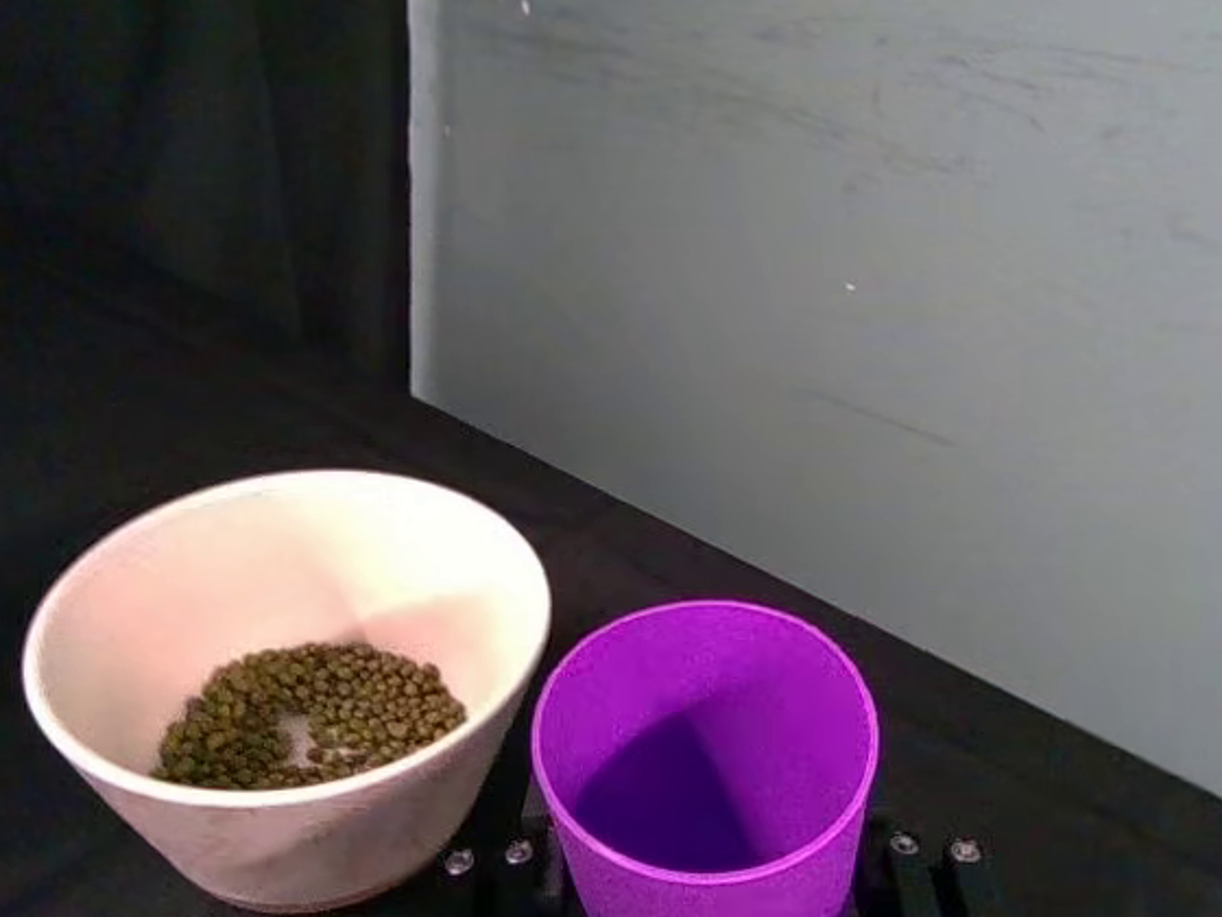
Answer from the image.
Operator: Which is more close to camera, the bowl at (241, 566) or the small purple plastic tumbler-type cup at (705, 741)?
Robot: The small purple plastic tumbler-type cup sits closer.
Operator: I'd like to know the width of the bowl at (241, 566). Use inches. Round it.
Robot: The bowl at (241, 566): about 5 inches.
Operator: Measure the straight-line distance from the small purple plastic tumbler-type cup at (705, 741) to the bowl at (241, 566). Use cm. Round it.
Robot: Roughly 19 centimetres in a straight line.
